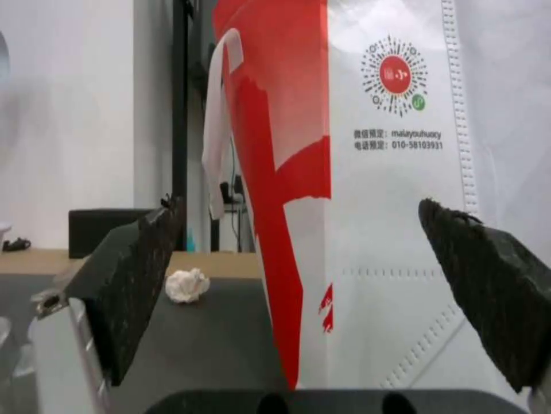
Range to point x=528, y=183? 190 mm
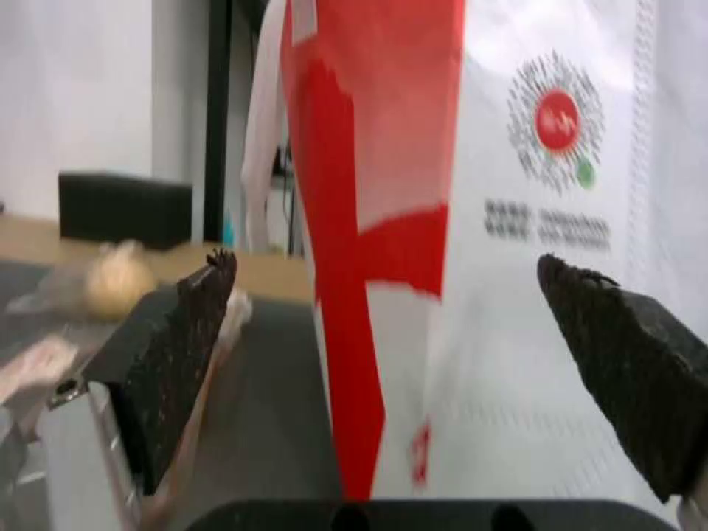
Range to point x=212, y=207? 942 mm
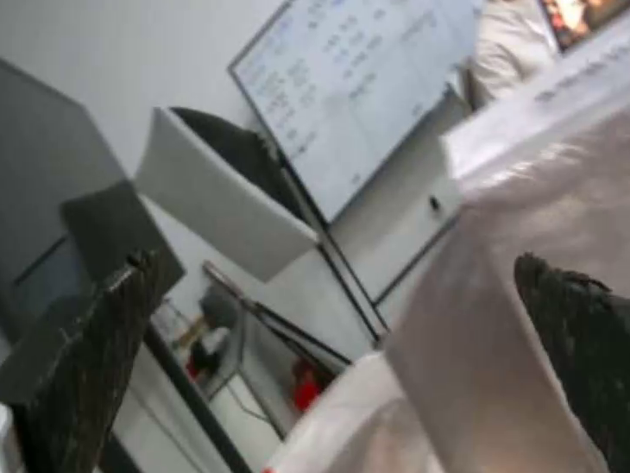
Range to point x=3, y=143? 784 mm
